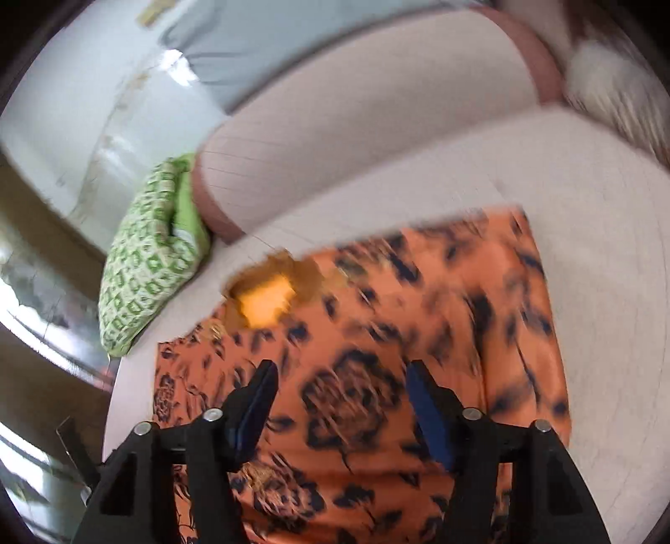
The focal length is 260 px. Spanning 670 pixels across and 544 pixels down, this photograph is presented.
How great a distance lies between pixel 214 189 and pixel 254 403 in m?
0.506

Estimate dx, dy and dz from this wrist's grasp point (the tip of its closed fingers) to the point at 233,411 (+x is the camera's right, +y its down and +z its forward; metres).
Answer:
(-0.038, 0.007, -0.051)

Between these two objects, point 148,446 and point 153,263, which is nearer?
point 148,446

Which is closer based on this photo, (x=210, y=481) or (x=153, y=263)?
(x=210, y=481)

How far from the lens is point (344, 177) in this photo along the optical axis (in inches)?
16.95

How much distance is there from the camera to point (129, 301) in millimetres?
460

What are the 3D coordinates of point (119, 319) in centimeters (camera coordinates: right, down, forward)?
(-55.2, 7.3, 47.2)

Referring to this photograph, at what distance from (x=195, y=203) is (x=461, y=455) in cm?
61.1

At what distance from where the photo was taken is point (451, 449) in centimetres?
6.4

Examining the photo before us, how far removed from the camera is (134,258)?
17.09 inches

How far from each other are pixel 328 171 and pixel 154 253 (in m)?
0.381

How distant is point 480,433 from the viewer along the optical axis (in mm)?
63

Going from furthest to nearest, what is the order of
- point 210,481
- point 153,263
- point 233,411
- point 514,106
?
1. point 153,263
2. point 514,106
3. point 233,411
4. point 210,481

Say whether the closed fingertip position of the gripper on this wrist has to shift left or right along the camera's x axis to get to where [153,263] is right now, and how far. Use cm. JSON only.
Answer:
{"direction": "left", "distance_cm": 38.2}

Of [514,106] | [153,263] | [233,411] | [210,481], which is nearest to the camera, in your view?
[210,481]

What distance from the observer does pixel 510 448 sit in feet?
0.192

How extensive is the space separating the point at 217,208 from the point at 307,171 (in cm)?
21.4

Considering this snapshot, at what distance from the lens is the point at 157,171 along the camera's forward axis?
48.2 centimetres

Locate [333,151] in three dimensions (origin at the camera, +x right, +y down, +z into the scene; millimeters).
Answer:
(-8, -237, 394)

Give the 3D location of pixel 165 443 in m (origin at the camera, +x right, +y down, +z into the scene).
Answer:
(-0.059, 0.052, 0.061)

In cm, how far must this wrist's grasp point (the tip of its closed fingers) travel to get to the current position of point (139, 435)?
10.1

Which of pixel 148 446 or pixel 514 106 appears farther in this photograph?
pixel 514 106

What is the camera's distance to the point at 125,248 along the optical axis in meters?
0.446

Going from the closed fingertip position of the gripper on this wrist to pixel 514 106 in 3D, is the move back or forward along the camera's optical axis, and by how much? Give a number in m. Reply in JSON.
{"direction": "forward", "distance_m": 0.147}

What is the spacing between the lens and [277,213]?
488mm

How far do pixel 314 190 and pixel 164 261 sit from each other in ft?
1.088
